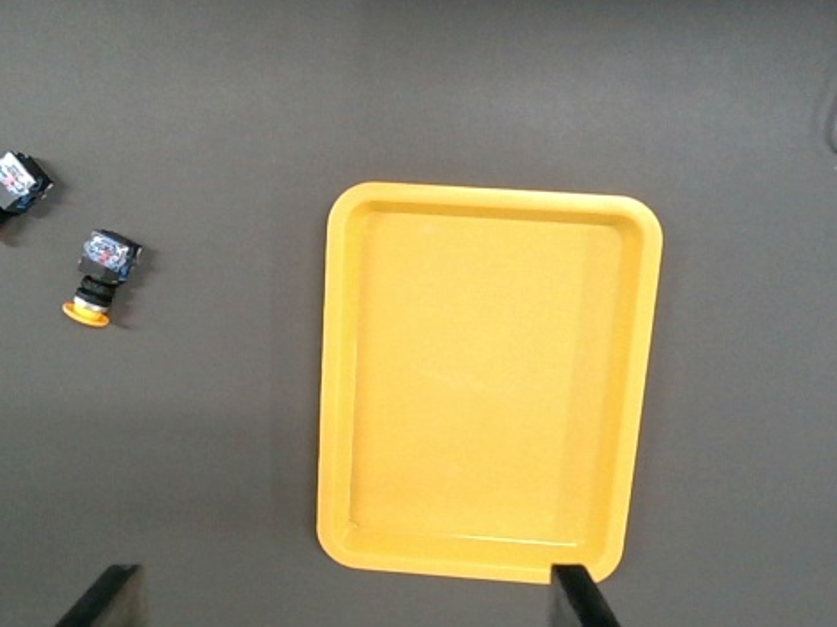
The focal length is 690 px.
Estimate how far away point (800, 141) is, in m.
0.54
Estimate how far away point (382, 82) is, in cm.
55.7
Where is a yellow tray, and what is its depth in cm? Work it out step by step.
Pixel: (487, 313)
Endpoints: (475, 577), (497, 190)
Size in the image = sqrt((497 - 475)^2 + (577 - 190)^2) = 388 px
True size ≈ 33.1 cm
Distance = focal length * true size / size in the image = 690 * 33.1 / 388 = 58.9 cm
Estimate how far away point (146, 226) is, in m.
0.60
